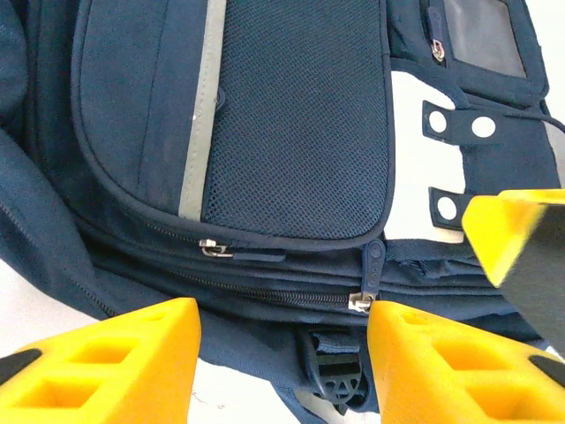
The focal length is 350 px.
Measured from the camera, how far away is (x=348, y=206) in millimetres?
175

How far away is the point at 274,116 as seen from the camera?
171 mm

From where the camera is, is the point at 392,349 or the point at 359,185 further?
the point at 359,185

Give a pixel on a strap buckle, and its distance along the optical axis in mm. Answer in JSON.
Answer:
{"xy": [340, 380], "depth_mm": 162}

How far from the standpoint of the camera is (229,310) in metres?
0.165

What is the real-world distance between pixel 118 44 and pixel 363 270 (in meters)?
0.161

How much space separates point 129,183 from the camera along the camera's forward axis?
14.4 cm

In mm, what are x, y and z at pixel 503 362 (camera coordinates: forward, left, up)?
(61, -40, -27)

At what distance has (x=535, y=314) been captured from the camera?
12.3 centimetres

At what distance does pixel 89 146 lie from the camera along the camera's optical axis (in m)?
0.144

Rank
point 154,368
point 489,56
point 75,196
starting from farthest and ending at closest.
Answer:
point 489,56 → point 75,196 → point 154,368

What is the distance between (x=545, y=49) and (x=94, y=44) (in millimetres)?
575

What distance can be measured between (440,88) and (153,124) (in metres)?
0.188

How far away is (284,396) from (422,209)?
0.140m

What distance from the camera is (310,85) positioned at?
7.22 inches

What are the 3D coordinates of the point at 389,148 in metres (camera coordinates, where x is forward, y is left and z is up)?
(0.192, -0.060, 0.034)

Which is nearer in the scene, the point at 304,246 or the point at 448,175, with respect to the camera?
the point at 304,246

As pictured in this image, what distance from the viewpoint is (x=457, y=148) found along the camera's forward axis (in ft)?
0.750
